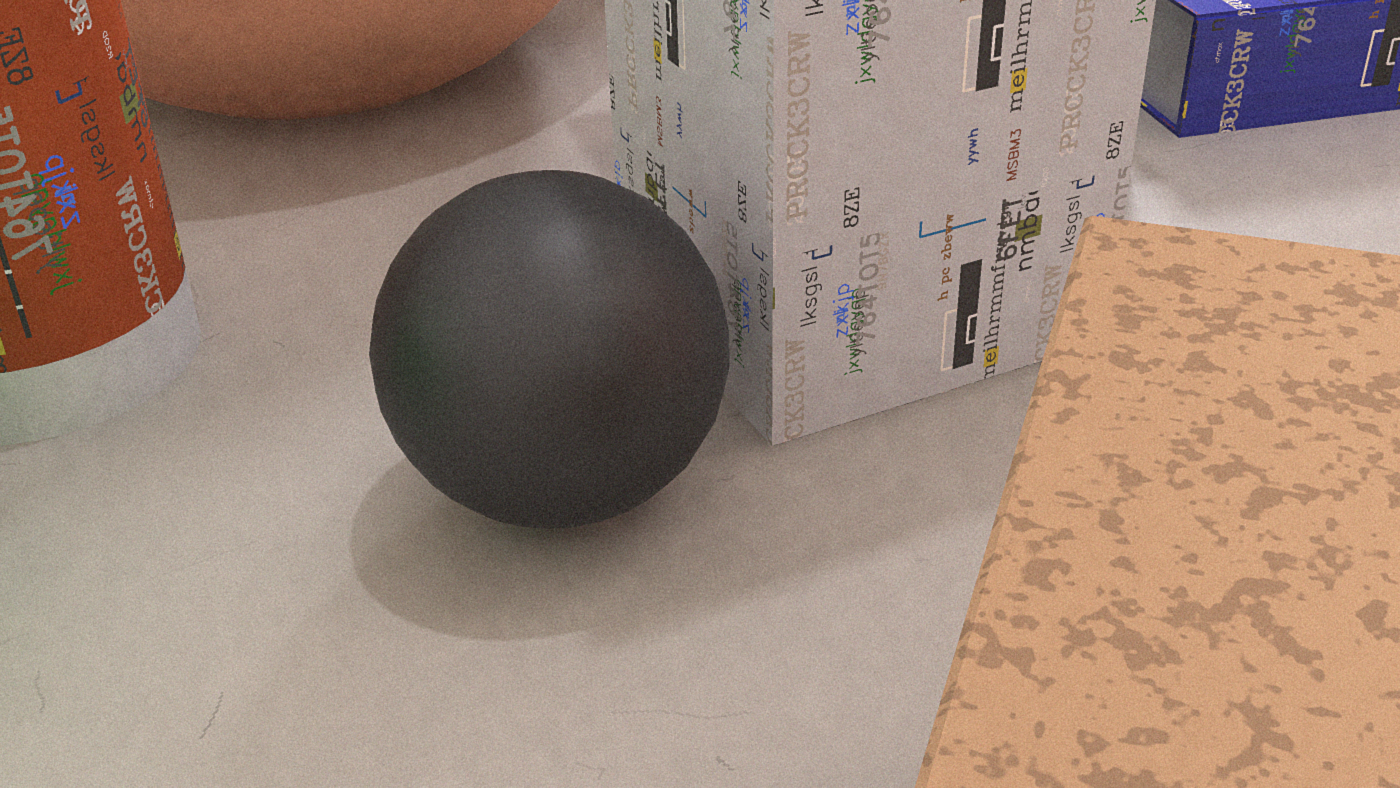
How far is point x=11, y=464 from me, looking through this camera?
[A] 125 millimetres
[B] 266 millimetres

[B] 266 millimetres

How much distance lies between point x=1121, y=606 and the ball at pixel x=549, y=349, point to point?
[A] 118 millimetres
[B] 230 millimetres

[A] 118 millimetres

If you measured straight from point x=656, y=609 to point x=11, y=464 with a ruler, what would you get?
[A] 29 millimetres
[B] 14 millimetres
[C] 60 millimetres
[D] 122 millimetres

[D] 122 millimetres

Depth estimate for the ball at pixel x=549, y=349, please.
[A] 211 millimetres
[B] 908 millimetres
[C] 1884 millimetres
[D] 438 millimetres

[A] 211 millimetres

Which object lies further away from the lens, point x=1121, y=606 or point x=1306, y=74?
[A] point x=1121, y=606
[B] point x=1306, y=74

[B] point x=1306, y=74

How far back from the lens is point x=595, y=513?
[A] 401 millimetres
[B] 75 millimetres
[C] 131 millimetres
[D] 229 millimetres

[D] 229 millimetres

